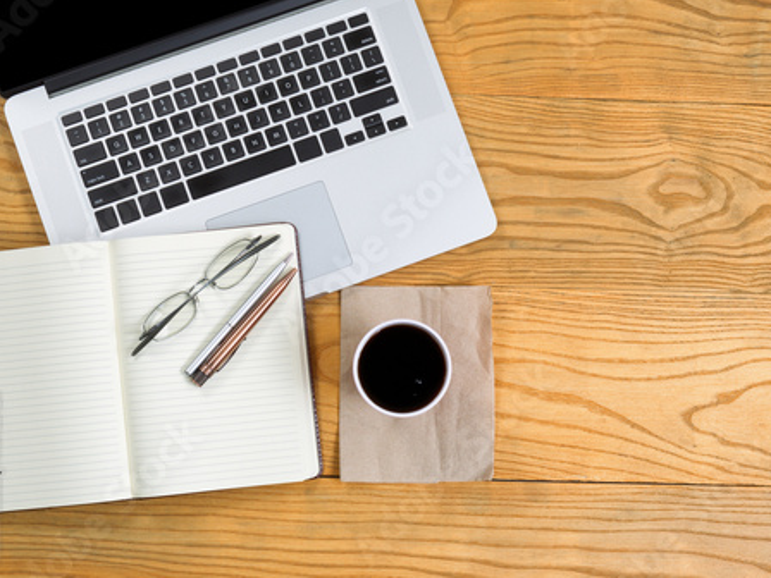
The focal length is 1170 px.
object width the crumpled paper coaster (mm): 129
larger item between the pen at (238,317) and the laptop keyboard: laptop keyboard
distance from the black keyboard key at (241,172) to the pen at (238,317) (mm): 122
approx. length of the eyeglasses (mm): 155
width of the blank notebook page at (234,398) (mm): 150
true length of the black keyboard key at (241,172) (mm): 91
